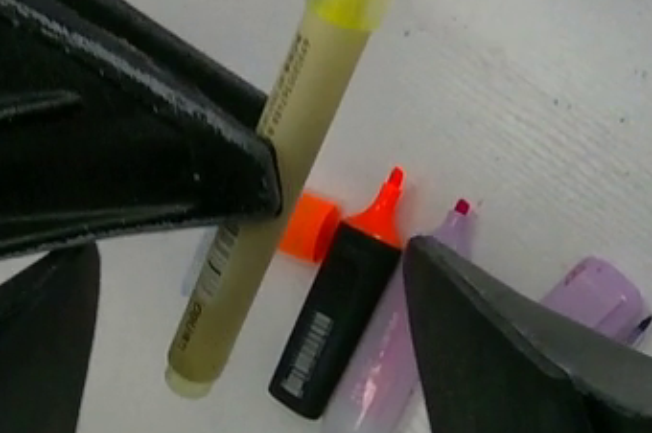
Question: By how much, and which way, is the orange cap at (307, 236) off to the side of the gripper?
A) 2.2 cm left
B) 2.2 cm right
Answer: B

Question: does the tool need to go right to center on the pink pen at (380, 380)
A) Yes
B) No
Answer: A

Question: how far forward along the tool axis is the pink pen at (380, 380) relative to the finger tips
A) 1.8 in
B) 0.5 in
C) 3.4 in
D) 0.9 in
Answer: D

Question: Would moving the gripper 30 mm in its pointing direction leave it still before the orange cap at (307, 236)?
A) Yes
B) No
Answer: A

